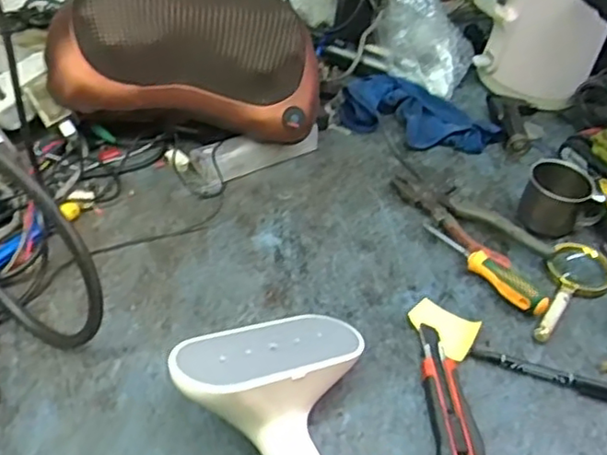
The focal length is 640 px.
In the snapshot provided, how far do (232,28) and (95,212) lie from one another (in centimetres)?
24.7

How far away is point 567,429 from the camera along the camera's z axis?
1.791 ft

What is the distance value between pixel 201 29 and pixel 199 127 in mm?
129

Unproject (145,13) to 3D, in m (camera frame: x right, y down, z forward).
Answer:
(-0.167, -0.226, 0.673)

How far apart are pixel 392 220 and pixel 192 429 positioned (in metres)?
0.323

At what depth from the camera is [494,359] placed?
0.584 meters

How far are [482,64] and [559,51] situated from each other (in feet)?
0.347

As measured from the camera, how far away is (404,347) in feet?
1.936

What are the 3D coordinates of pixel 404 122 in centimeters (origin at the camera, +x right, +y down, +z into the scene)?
(13.4, -14.0, 84.6)

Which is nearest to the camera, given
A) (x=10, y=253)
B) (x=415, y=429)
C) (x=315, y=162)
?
(x=415, y=429)

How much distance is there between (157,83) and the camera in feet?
2.270

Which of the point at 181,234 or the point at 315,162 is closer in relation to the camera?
the point at 181,234

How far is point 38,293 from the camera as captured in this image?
0.597 metres

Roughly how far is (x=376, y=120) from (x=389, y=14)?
0.161 meters

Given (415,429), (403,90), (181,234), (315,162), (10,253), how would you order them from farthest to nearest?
(403,90) > (315,162) > (181,234) > (10,253) > (415,429)

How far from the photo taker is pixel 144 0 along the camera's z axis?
2.222ft

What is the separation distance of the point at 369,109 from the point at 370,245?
0.722ft

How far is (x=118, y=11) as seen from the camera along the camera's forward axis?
668mm

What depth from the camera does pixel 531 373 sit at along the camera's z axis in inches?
22.87

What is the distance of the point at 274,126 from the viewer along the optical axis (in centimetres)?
72.0

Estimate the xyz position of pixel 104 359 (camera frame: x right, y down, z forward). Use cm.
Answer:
(-17.4, 11.5, 56.0)

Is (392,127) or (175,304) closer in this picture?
(175,304)
